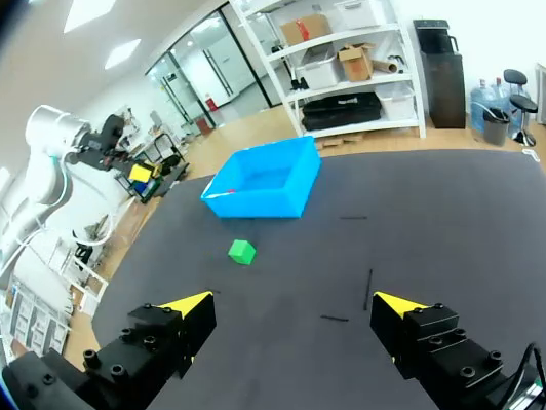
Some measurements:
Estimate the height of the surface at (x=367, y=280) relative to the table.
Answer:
0.000 meters
